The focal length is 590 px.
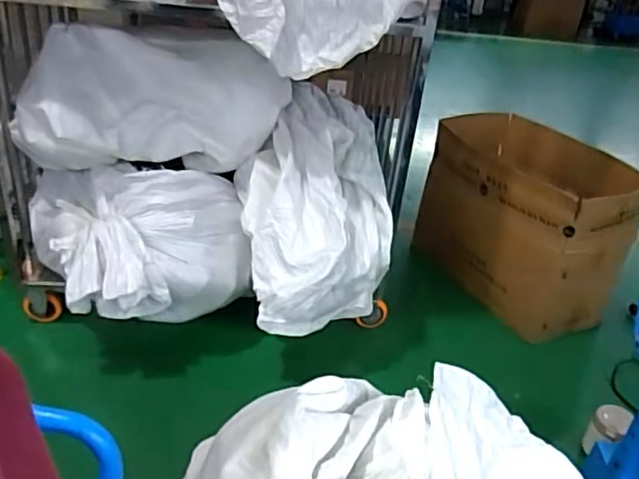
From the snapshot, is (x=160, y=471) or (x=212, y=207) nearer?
(x=160, y=471)

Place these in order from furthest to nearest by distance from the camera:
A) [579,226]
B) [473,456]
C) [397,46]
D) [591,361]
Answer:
[397,46]
[591,361]
[579,226]
[473,456]

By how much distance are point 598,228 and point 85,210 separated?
142.2 cm

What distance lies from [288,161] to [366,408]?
88.8 cm

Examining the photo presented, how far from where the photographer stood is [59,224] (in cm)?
156.3

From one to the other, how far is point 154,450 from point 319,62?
1.01 m

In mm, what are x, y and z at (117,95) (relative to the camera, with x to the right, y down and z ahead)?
(-536, -383, 1575)

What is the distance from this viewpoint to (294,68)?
1320 mm

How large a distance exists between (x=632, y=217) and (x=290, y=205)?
3.361ft

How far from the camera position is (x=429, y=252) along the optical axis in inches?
83.60

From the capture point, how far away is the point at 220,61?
1671 millimetres

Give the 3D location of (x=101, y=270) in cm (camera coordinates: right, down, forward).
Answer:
(-52.7, 7.5, 143.6)

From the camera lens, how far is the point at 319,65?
132.3 cm

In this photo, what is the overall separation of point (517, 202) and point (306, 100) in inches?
28.07

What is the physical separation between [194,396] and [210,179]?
1.934 ft

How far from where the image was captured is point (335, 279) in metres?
1.45

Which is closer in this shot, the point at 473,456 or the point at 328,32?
the point at 473,456

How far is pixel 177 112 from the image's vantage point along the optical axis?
5.206 feet

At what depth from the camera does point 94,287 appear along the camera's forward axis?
142.1 centimetres

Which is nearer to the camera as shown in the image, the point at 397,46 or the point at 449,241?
the point at 449,241

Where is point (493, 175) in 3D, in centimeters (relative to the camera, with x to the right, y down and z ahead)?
(54.1, -19.8, 184.4)

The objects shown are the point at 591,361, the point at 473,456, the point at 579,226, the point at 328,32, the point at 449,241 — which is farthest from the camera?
the point at 449,241

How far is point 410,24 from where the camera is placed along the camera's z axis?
135.7cm
